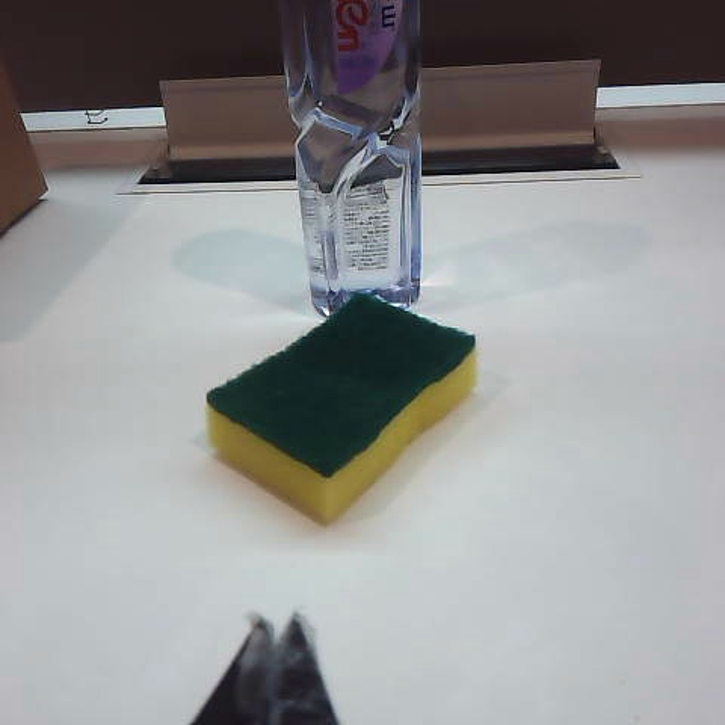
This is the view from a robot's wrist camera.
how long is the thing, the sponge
close to 10.8cm
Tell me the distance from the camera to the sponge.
That's 28.2cm.
